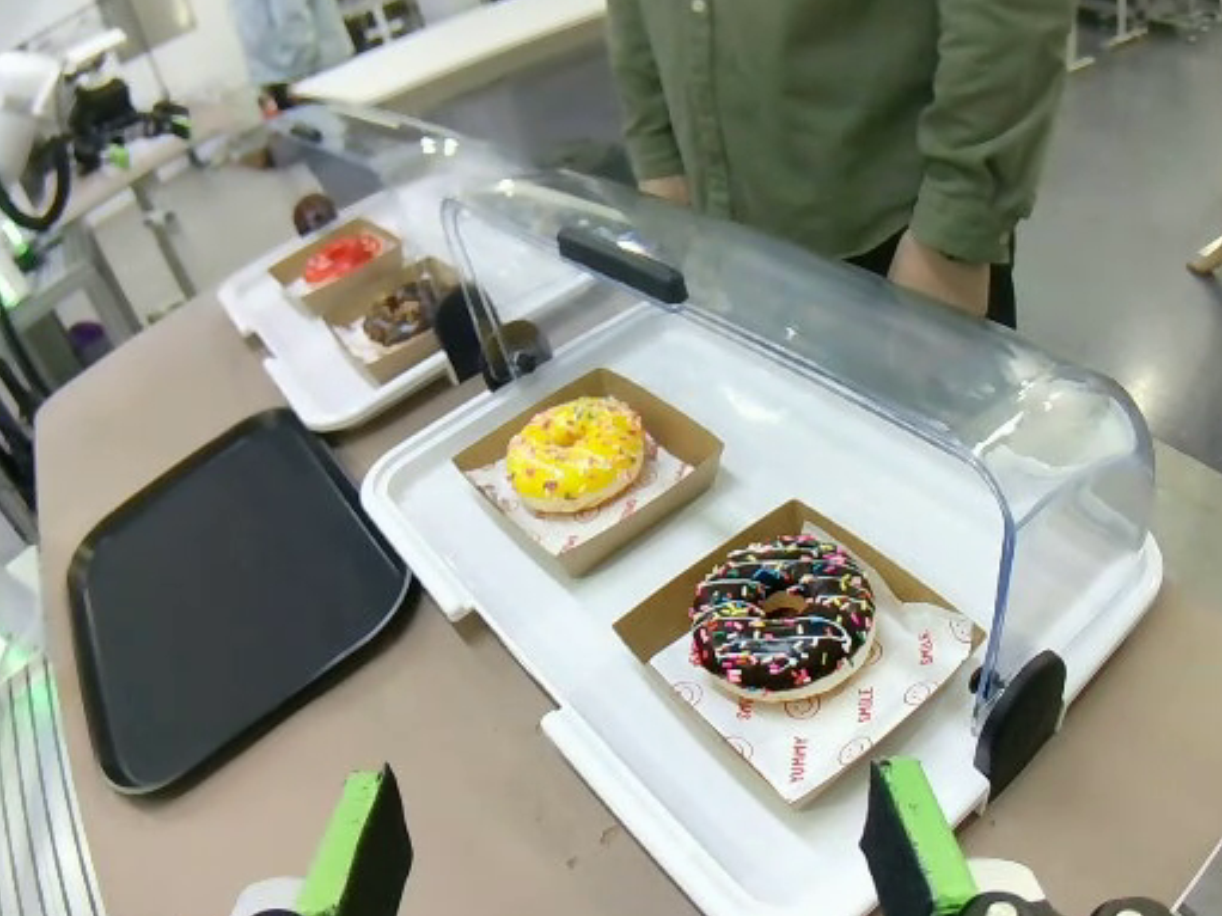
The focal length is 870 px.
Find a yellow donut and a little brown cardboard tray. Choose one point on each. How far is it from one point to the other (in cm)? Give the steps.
Yellow donut: pixel (579, 450), depth ≈ 51.8 cm
Little brown cardboard tray: pixel (601, 529), depth ≈ 51.4 cm
Difference in the image plane ≈ 4.9 cm
Depth difference = 51.8 - 51.4 = 0.4 cm
Distance = sqrt(difference in the image plane^2 + depth difference^2) = sqrt(4.9^2 + 0.4^2) = 4.9 cm
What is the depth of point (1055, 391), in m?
0.299
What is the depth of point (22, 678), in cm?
70.7
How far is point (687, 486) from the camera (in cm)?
51.9
